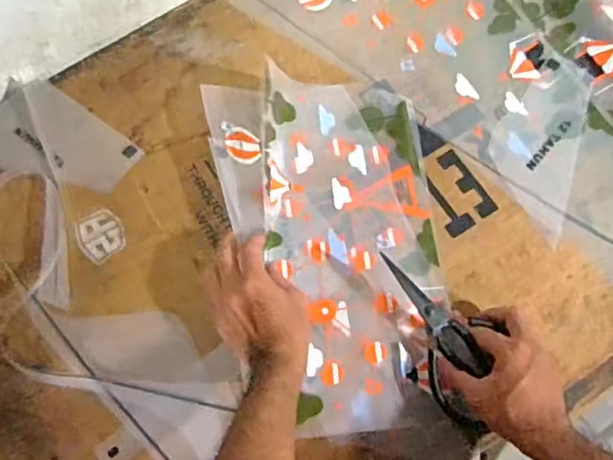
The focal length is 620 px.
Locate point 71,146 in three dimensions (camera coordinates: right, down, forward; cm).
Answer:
(-27.0, -9.5, 71.6)

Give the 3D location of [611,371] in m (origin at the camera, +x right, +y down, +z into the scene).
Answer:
(0.319, 0.148, 0.646)

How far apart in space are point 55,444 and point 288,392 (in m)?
0.263

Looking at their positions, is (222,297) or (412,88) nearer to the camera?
(222,297)

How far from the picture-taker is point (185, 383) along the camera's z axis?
0.630 metres

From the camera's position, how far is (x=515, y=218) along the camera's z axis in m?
0.680

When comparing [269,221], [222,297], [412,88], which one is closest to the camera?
[222,297]

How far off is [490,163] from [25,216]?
0.521m

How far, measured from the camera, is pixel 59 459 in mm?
614

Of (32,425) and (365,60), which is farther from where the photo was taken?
(365,60)

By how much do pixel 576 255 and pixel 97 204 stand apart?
0.524 metres

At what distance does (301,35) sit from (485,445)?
1.667 ft

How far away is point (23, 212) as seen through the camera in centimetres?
69.2

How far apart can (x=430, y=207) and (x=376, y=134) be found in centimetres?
10.5

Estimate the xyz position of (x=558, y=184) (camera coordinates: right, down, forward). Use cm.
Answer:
(28.1, -5.1, 69.0)

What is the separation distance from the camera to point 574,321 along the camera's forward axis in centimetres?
64.0

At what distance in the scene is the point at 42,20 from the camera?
0.680 metres

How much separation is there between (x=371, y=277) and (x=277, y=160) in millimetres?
166

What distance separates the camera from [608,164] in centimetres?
69.6

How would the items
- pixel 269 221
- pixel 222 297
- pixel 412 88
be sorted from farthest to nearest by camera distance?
pixel 412 88 > pixel 269 221 > pixel 222 297

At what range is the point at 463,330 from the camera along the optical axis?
0.607 metres

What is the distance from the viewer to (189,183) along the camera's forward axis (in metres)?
0.704
